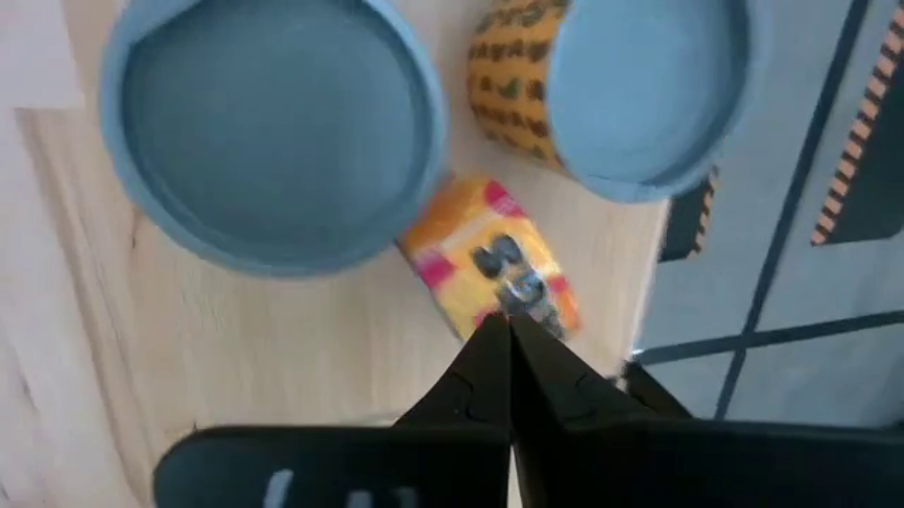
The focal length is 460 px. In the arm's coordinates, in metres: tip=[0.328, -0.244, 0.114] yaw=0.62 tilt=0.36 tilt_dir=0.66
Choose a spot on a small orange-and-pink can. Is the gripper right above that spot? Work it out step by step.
Small orange-and-pink can: at (486, 275)
Going straight down, the gripper lands at: (481, 311)
Gap right in the picture ≈ 0.002 m
Gap up in the picture ≈ 0.010 m
Picture right, in the arm's axes = (cos(yaw), sin(yaw)) = (cos(0.62), sin(0.62)) = (0.814, 0.581)
Picture up, in the arm's axes = (-sin(yaw), cos(yaw)) = (-0.581, 0.814)
Move = gap right × picture right + gap up × picture up = 0.002 × (0.814, 0.581) + 0.010 × (-0.581, 0.814) = (-0.004, 0.009) m
New position = tip + move = (0.328, -0.244) + (-0.004, 0.009) = (0.324, -0.235) m
Distance to move = √((-0.004)² + 0.009²) = 0.010 m
Lined up (within 0.02 m)? 0.010 < 0.02, so yes
